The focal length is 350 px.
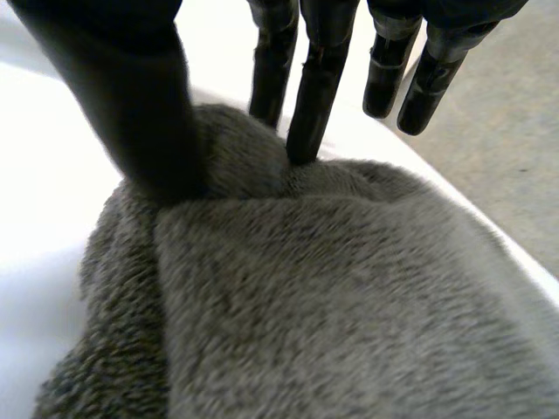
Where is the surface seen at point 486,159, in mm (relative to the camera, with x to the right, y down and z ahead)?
(407, -92, 661)

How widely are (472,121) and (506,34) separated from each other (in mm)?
175

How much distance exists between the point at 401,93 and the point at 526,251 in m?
0.456

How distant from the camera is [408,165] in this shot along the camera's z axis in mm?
626

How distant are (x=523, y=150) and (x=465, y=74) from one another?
0.705 feet

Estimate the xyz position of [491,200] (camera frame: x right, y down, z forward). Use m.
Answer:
(0.405, -0.012, 0.644)

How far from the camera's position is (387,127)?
0.857 meters

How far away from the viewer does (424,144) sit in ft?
2.544

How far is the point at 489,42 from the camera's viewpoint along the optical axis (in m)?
0.692

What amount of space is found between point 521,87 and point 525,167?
0.499 feet

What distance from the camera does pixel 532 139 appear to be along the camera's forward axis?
0.605 meters

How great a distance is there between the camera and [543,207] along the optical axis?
22.67 inches

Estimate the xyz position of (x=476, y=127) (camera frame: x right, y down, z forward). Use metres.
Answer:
(0.402, -0.158, 0.686)

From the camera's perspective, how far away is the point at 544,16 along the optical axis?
62.0 centimetres

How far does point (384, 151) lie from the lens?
0.617m

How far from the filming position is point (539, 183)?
1.924 ft
